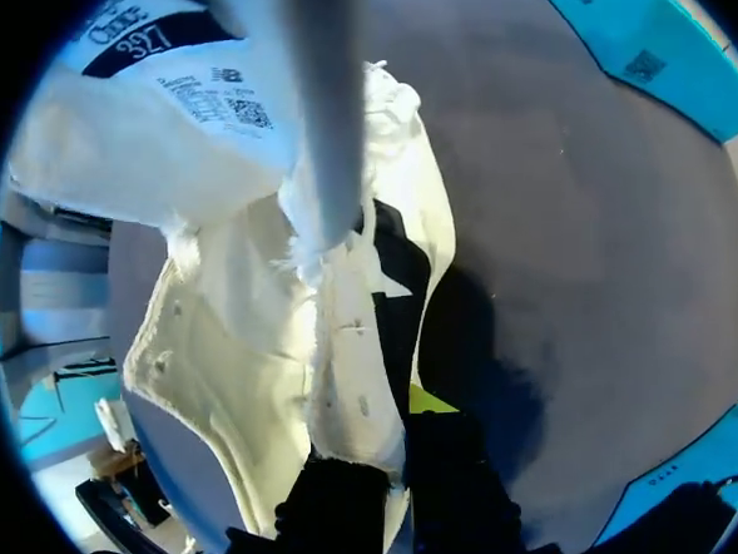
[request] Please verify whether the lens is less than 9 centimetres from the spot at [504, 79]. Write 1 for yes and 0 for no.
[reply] 0
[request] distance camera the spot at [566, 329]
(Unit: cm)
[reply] It's 12.7 centimetres away.
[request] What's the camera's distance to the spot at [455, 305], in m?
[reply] The camera is 0.145 metres from the spot at [455, 305].
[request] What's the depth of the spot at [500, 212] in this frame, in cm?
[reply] The camera is 14.1 centimetres from the spot at [500, 212].
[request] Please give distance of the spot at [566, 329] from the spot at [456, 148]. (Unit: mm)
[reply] 135 millimetres or so.
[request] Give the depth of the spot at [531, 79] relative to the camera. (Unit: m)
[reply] Somewhere near 0.138 metres.
